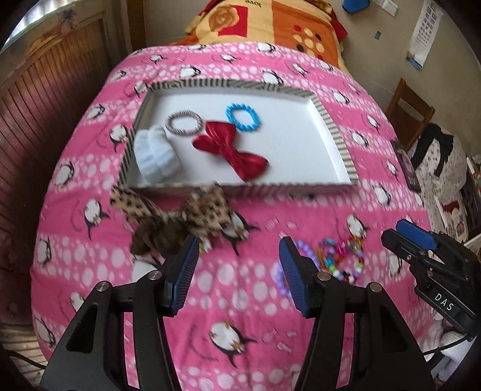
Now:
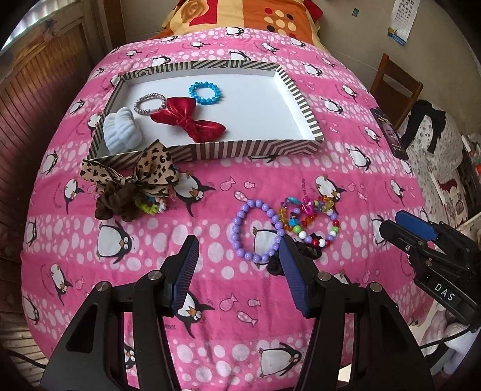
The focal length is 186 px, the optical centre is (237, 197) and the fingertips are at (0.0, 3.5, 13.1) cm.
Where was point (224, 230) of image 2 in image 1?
[269, 270]
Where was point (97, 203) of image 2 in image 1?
[133, 238]
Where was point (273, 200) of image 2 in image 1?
[312, 241]
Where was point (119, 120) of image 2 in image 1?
[155, 141]
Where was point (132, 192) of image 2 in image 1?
[179, 232]
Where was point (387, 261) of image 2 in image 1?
[398, 291]
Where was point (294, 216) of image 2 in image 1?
[330, 255]
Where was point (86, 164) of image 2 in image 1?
[117, 191]
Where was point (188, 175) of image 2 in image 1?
[233, 213]
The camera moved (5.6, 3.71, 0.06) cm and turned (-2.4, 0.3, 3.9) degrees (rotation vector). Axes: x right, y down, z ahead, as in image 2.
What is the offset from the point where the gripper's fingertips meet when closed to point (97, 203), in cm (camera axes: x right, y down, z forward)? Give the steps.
Same point in image 1: (133, 238)
Lens distortion: too large to triangulate
Estimated depth ≈ 16.9 cm
Right of the camera ≈ -16.2 cm
Down from the camera ≈ 0.7 cm
Offset = (right, down, depth) − fingertips = (-16.2, 0.7, 16.9) − (0.0, 3.5, 13.1) = (-16.2, -2.8, 3.8) cm
Between the fingers? no
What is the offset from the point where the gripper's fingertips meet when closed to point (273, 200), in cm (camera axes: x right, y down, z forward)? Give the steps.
Same point in image 1: (312, 241)
Lens distortion: too large to triangulate
Estimated depth ≈ 22.9 cm
Right of the camera = (x − centre x) × depth ÷ focal length = (273 − 237) × 22.9 ÷ 186 = 4.4 cm
Down from the camera = (y − centre y) × depth ÷ focal length = (200 − 197) × 22.9 ÷ 186 = 0.4 cm
Offset = (right, down, depth) − fingertips = (4.4, 0.4, 22.9) − (0.0, 3.5, 13.1) = (4.4, -3.1, 9.8) cm
Between the fingers? no
